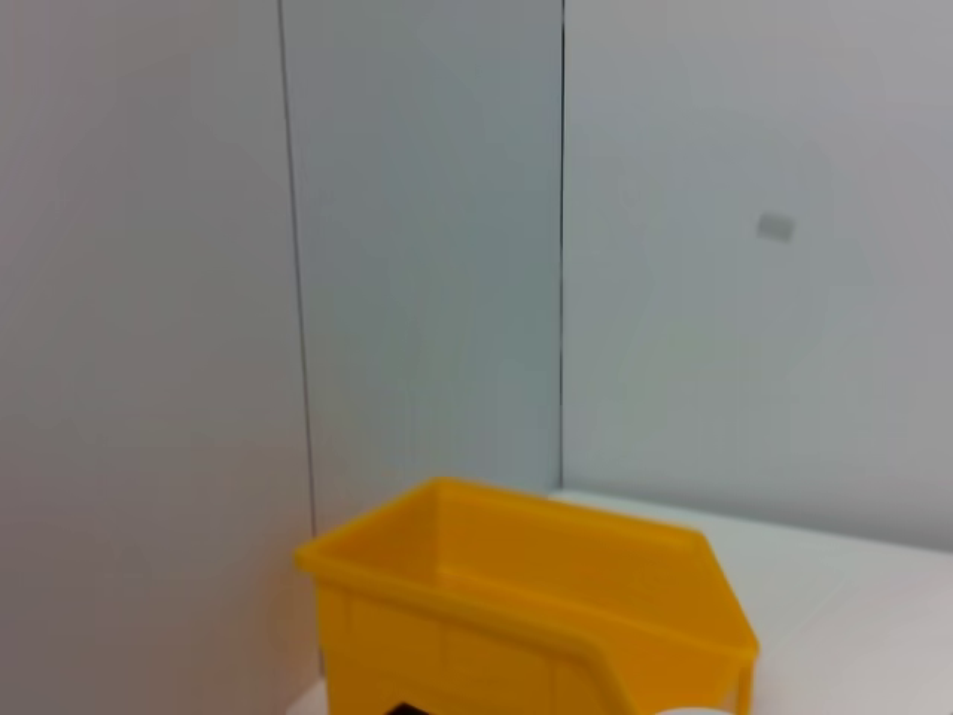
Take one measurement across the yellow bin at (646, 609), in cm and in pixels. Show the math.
Physical size: about 22.8 cm
Edge pixels: (317, 596), (733, 596)
Size in pixels = 733 - 317 = 416 px
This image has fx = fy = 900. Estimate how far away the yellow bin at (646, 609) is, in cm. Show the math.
Depth = focal length * physical size / size in pixels = 900 * 22.8 / 416 = 49.3 cm
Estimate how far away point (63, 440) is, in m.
0.410
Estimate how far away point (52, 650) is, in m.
0.420
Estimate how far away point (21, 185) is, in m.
0.376
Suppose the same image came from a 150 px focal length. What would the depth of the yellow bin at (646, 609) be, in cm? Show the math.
Depth = focal length * physical size / size in pixels = 150 * 22.8 / 416 = 8.2 cm
